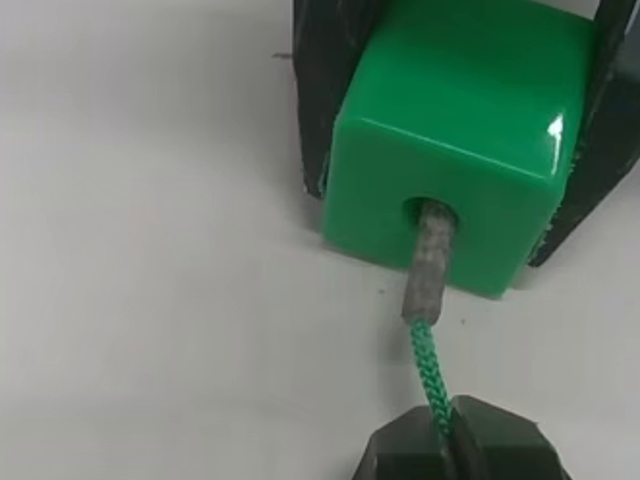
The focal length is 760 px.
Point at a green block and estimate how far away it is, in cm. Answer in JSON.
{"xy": [461, 113], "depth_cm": 9.0}
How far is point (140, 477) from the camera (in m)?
0.095
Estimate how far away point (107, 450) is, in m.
0.096
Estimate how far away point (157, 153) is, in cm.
11.5
